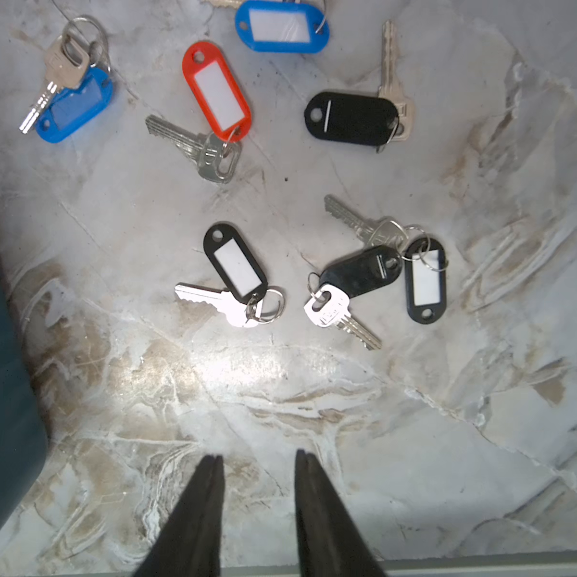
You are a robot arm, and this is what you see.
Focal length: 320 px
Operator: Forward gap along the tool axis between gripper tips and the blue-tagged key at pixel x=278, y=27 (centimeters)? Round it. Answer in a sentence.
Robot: Only counting the approach direction, the blue-tagged key at pixel x=278, y=27 is forward of the fingertip plane by 13 centimeters.
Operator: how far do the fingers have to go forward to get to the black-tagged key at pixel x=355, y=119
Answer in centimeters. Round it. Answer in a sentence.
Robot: Counting only the direction the gripper points, the black-tagged key at pixel x=355, y=119 is ahead of the jaw tips by 12 centimeters.
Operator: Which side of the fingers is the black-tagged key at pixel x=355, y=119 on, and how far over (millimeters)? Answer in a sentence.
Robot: To line the gripper up with the black-tagged key at pixel x=355, y=119, it needs to move 47 millimeters to the right.
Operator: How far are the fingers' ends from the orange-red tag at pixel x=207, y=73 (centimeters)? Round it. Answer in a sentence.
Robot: Right now, the orange-red tag at pixel x=207, y=73 is 17 centimeters from the gripper tips.
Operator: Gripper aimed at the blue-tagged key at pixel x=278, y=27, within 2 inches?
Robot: no
